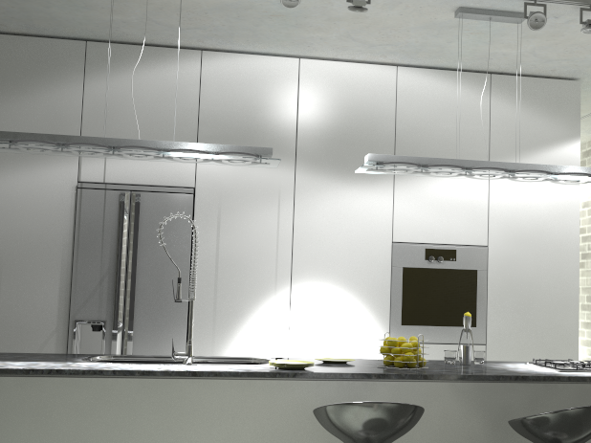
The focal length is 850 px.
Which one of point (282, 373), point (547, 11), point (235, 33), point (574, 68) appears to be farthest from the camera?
point (574, 68)

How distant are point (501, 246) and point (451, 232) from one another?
38 cm

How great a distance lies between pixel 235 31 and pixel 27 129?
5.00 ft

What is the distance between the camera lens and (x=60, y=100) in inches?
227

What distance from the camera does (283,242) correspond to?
584cm

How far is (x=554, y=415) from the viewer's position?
3.31m

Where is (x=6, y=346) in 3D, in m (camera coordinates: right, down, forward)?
(-1.84, 0.80, 5.61)

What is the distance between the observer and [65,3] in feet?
16.8

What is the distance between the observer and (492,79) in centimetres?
608

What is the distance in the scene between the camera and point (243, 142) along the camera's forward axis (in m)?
5.87

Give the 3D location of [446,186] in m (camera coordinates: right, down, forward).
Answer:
(1.07, -0.25, 5.99)

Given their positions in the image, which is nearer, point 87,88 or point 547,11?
point 547,11

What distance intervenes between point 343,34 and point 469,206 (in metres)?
1.53

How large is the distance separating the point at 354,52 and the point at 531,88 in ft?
4.51

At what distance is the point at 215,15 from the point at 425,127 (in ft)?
5.64

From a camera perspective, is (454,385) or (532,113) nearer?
(454,385)

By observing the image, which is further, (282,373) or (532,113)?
(532,113)

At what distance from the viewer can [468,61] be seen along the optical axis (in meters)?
5.88

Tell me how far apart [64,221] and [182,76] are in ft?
4.09

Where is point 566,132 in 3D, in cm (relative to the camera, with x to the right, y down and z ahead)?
(200, -66, 611)

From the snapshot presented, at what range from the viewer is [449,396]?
3948mm

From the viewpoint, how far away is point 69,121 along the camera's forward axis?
5.77 metres

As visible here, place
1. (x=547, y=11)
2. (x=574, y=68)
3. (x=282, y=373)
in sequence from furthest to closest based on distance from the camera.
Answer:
(x=574, y=68), (x=547, y=11), (x=282, y=373)
